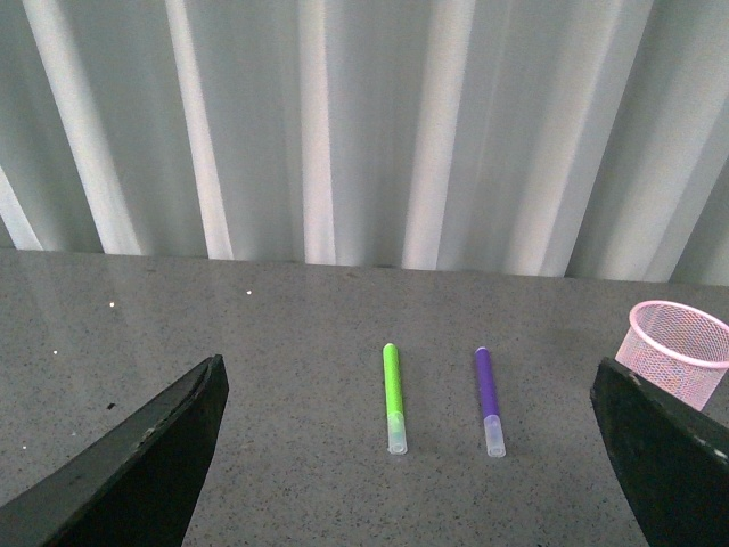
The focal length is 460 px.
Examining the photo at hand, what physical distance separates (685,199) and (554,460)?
42.6cm

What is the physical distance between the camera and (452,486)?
0.371 metres

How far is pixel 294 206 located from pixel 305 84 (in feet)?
0.597

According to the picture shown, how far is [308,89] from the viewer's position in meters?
0.544

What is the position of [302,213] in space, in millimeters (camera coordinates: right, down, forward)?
(-90, -97, 662)

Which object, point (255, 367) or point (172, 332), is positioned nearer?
point (255, 367)

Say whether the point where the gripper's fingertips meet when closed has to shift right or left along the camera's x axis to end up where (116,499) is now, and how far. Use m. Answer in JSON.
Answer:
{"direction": "left", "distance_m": 0.043}

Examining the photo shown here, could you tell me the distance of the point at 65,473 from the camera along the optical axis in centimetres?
6.4

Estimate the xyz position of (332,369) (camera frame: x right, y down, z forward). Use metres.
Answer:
(-0.034, 0.095, 0.484)

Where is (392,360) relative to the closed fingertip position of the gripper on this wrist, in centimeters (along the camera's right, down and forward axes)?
(2.1, 6.4, 38.1)

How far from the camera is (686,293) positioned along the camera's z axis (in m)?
0.654

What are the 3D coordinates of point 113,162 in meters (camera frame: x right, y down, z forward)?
(-0.332, -0.156, 0.597)

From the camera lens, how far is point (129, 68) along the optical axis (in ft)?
1.835

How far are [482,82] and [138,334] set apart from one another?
0.503 m

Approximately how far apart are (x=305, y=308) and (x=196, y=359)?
0.483 ft

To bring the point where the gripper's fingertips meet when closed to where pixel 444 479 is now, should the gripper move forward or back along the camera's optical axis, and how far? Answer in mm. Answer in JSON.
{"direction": "forward", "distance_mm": 275}

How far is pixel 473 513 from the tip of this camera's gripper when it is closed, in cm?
30.6

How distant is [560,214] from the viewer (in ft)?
2.021

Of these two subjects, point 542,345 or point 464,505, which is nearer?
point 464,505

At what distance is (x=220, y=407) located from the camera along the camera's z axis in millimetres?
98

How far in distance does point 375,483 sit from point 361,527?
0.038m

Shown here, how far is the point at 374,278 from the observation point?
0.649m

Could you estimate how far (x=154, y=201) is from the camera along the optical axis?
2.160 feet

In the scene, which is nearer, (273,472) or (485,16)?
(273,472)

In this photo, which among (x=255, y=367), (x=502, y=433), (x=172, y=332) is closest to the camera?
(x=502, y=433)

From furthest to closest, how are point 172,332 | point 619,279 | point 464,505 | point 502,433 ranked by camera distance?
point 619,279 → point 172,332 → point 502,433 → point 464,505

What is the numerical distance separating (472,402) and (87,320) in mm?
453
